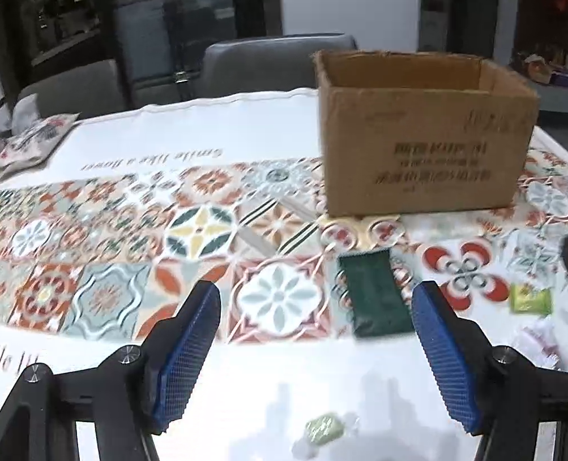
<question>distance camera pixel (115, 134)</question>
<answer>638 mm</answer>
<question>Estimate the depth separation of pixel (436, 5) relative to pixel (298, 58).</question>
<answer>2109 mm</answer>
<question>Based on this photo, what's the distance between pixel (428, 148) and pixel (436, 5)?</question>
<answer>3675 mm</answer>
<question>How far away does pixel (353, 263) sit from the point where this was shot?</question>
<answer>323 mm</answer>
